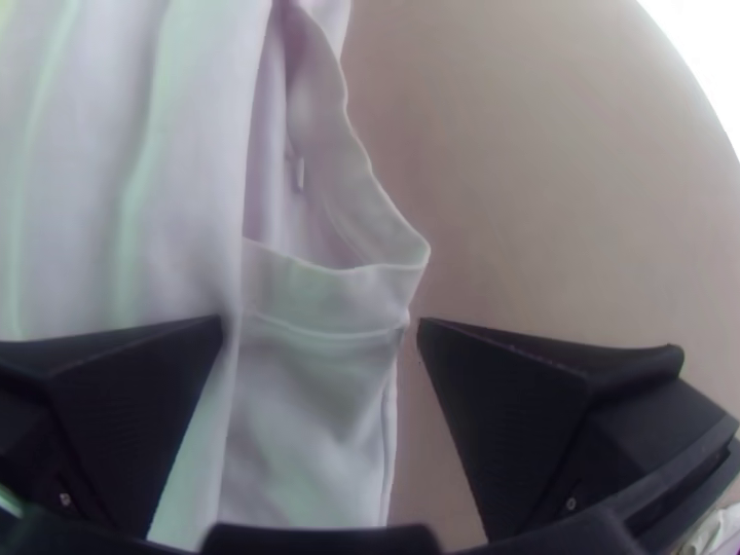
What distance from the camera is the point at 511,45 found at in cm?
15.7

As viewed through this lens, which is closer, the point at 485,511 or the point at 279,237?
the point at 485,511

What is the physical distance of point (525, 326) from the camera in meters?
0.142

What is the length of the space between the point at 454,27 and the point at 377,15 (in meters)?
0.044

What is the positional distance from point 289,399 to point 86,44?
0.504 feet

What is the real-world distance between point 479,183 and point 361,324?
0.275 feet

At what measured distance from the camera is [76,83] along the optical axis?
79 mm

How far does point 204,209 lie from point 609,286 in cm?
17.9

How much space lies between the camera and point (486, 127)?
0.491 ft

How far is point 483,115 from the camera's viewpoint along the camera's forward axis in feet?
0.493

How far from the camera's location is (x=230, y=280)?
0.100 m

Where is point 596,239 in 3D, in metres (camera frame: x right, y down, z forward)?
(0.113, -0.015, 0.148)

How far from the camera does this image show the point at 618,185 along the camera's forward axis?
0.153m

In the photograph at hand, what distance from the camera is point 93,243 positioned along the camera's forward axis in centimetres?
8.7

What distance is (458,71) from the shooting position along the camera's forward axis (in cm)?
15.2

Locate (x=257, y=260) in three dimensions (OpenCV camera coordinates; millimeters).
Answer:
(-34, -5, 104)

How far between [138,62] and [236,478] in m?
0.156

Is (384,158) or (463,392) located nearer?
(463,392)

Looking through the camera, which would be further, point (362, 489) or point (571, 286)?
point (571, 286)

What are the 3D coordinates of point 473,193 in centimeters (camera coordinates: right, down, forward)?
(4.5, -3.5, 14.6)
